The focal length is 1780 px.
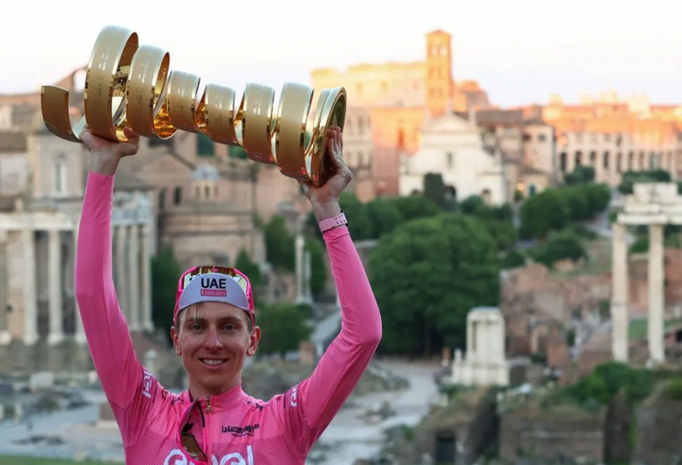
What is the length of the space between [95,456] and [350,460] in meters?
4.40

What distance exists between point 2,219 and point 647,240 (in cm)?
2527

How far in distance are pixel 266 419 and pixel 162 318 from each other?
43700 mm

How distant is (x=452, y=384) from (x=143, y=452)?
34.7 m

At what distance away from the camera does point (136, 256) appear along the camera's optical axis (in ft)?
155

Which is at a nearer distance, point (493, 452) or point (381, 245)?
point (493, 452)

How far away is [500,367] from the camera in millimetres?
40156

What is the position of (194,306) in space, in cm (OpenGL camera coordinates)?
(-40, -20, -486)

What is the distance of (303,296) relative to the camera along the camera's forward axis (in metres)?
55.4

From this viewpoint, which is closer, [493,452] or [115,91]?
[115,91]

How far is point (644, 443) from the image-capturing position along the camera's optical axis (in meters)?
27.6

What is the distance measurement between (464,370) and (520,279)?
587 inches

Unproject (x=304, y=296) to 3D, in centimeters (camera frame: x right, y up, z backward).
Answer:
(-114, -200, -5547)

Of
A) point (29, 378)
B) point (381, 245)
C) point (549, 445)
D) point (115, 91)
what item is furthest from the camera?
point (381, 245)

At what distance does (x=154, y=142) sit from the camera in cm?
6762

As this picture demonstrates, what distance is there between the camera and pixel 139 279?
47.4 metres

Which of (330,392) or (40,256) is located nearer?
(330,392)

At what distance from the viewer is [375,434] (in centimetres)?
3269

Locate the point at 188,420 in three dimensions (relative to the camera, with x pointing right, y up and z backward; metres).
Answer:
(-0.41, -0.51, -4.82)

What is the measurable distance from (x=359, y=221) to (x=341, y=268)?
6300cm

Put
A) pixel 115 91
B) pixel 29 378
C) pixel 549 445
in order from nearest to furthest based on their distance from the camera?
pixel 115 91, pixel 549 445, pixel 29 378

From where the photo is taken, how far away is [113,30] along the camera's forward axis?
4.80 meters

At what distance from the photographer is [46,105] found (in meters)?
4.91
